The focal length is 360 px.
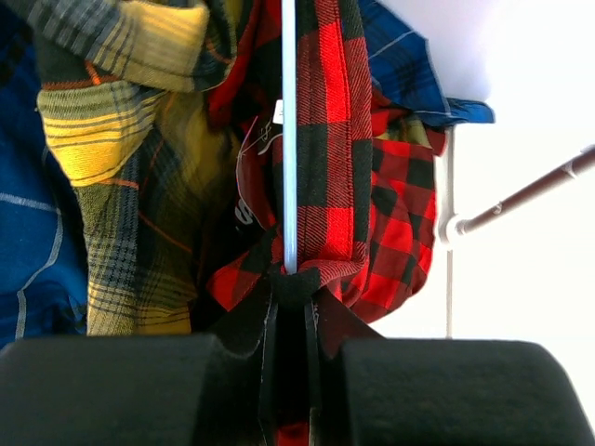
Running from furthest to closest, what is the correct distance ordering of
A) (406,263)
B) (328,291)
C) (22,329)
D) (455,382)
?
(406,263) → (22,329) → (328,291) → (455,382)

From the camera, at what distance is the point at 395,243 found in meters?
0.492

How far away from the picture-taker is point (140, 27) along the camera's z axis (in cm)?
12.1

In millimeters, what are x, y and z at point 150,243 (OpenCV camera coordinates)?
(-73, 9, 178)

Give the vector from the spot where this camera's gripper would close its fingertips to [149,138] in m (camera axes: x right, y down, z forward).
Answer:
(-0.065, -0.058, 0.012)

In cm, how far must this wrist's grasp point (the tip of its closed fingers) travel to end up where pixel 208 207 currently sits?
12.4

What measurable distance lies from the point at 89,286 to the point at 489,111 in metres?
0.594

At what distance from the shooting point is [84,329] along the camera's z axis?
207 millimetres

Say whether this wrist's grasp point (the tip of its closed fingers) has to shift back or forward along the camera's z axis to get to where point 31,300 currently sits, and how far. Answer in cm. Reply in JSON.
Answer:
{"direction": "forward", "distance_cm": 3.2}

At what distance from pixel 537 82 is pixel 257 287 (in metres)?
0.559

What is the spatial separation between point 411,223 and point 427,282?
3.57 inches

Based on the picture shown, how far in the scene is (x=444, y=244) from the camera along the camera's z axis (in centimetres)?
53.3

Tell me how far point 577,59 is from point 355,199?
50.1 cm

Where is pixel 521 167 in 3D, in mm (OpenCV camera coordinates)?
(361, -95, 583)

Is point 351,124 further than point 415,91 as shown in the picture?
No

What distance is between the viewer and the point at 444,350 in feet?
0.109

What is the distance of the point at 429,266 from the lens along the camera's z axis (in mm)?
525

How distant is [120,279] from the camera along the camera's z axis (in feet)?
0.450

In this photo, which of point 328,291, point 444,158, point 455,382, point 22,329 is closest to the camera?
point 455,382

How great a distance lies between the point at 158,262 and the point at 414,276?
1.301ft

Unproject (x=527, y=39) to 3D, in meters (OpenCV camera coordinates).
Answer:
(0.275, -0.225, 0.432)

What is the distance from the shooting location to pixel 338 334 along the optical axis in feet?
0.255

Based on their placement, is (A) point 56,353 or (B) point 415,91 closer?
(A) point 56,353

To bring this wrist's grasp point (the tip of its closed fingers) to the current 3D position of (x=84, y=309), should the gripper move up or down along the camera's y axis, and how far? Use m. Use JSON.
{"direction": "down", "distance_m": 0.028}

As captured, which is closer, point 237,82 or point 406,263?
point 237,82

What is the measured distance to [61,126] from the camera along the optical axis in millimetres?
115

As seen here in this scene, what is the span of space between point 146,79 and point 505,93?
0.555 meters
